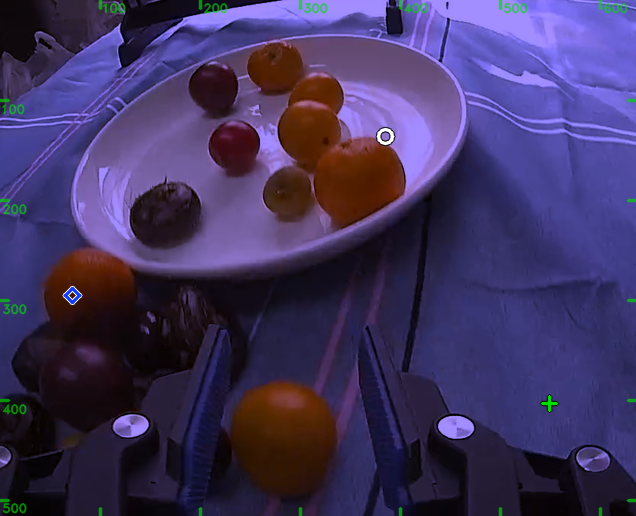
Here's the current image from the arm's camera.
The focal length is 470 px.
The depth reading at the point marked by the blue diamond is 179 mm.
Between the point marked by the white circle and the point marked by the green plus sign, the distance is 192 mm.
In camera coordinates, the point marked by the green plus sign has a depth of 158 mm.
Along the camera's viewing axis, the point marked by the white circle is 288 mm out.
